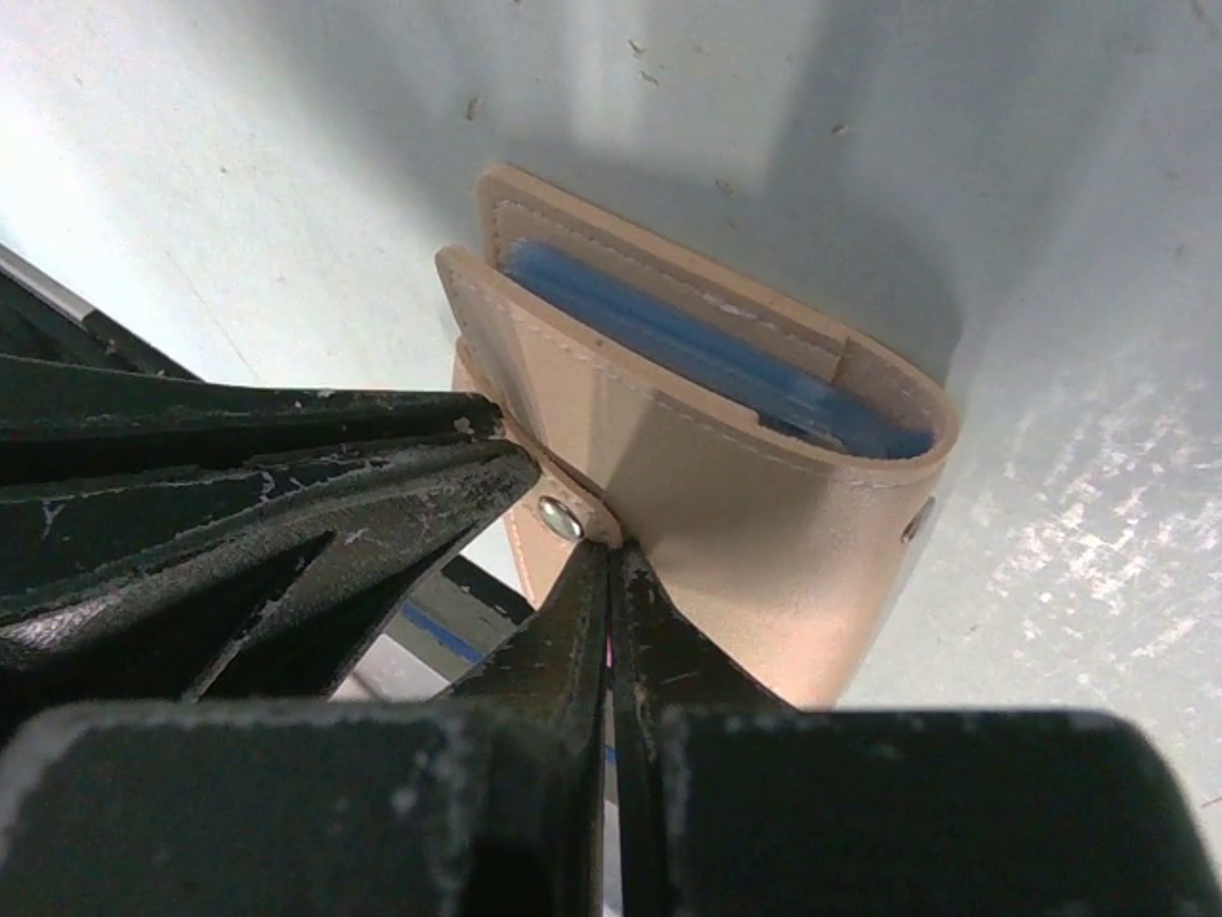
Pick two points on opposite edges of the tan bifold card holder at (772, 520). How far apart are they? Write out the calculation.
True size ≈ 7.5 cm
Opposite edges: (459, 354), (900, 561)
Apparent size = √((900 − 459)² + (561 − 354)²) = 487 px
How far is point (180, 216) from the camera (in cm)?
20.0
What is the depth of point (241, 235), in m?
0.187
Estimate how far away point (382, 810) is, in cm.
3.2
